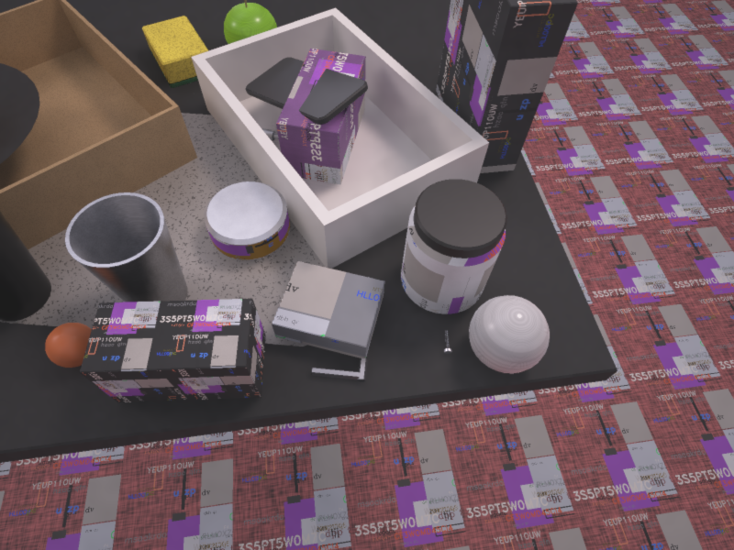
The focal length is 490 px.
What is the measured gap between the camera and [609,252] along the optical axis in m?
1.514

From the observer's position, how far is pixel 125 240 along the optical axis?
448 mm

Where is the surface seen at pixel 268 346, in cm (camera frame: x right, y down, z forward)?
(-9.3, 6.8, 45.8)

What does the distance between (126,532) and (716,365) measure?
1.532 meters

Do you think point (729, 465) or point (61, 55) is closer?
point (61, 55)

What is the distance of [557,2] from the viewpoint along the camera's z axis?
417 mm

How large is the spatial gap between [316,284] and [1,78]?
0.450 meters

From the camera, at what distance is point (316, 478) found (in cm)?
114.3

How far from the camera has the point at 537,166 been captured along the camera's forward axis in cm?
170.8

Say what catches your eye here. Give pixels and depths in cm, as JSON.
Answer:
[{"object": "can", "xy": [247, 220], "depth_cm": 49.3}, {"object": "box", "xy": [501, 68], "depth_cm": 46.3}, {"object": "sponge", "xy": [174, 49], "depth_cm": 64.2}, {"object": "ball", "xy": [68, 344], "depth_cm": 41.5}]

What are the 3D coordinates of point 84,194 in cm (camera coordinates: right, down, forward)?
(-29.8, -8.5, 51.5)

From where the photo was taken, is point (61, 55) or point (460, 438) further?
point (460, 438)

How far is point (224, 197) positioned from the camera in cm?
50.9

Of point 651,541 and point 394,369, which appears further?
point 651,541

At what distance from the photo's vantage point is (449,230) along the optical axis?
39.7cm

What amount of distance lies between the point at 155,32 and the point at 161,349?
498mm

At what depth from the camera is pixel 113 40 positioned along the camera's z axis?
0.712 meters

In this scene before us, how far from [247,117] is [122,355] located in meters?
0.277
